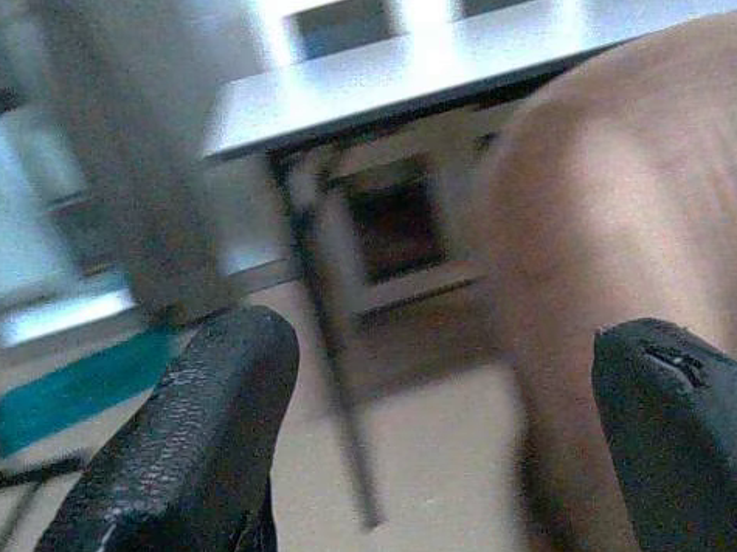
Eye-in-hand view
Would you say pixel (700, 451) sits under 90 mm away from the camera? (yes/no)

Yes

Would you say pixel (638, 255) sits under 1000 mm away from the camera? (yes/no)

Yes

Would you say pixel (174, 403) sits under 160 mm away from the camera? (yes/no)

Yes

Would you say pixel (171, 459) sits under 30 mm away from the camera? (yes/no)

No

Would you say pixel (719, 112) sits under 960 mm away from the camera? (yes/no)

Yes

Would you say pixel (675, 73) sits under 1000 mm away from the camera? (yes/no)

Yes

